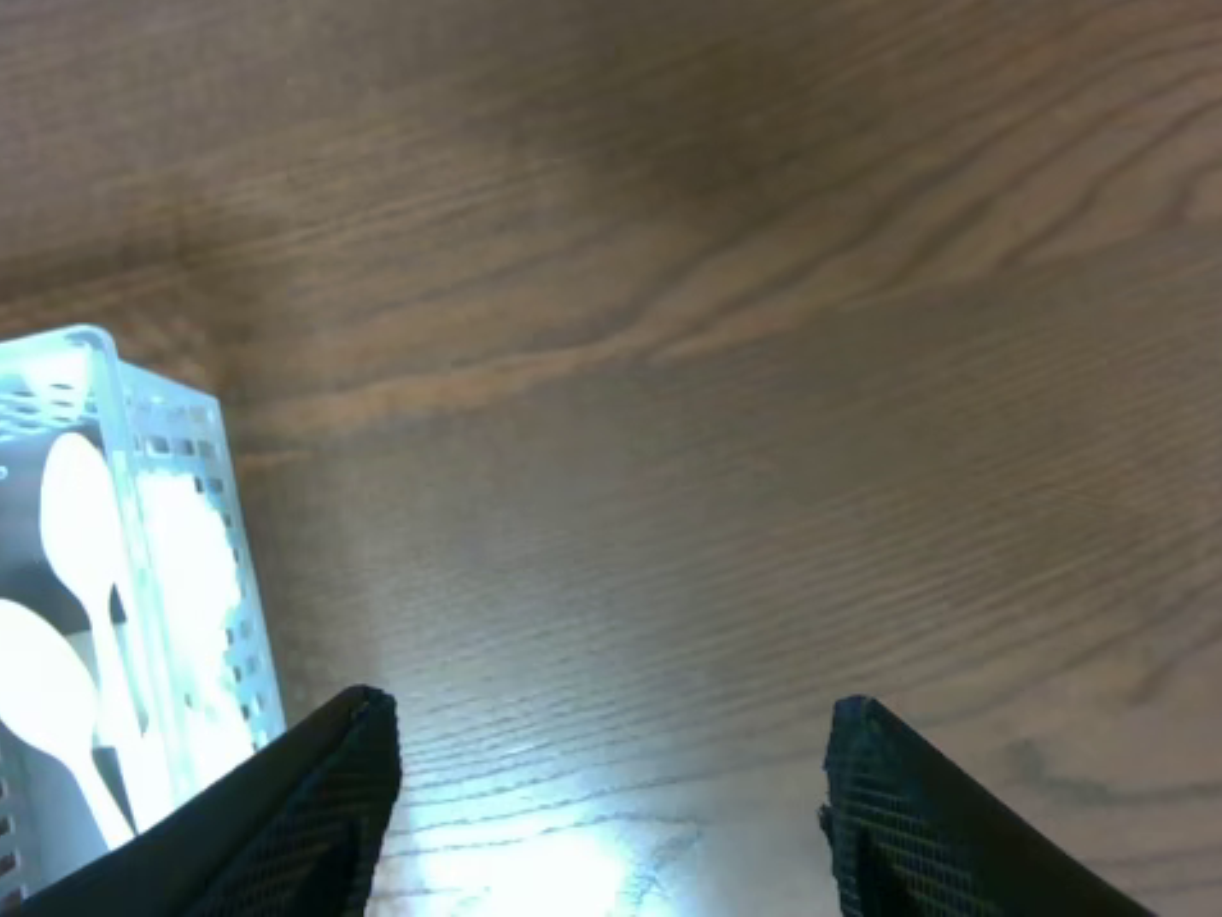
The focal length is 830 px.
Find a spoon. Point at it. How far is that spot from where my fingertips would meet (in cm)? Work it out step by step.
Where the fingertips would meet: at (605, 757), depth ≈ 9.5 cm
Spoon: at (37, 685), depth ≈ 30.5 cm
Ahead = object depth - fingertip depth = 30.5 - 9.5 = 21.0 cm
Right of the fingertips ≈ -21.1 cm
Down from the fingertips ≈ 5.1 cm
Straight-line distance = √(ahead² + right² + down²) = √(21.0² + (-21.1)² + 5.1²) = 30.2 cm
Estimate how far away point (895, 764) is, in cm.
7.6
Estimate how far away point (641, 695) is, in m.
0.324
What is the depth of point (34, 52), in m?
0.333
